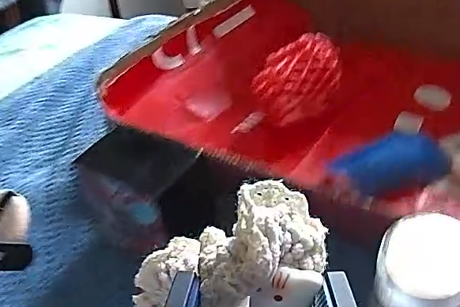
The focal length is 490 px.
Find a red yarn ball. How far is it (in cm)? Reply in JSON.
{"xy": [297, 85], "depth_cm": 34.7}
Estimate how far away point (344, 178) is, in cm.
30.3
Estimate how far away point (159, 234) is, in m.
0.253
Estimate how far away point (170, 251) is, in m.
0.134
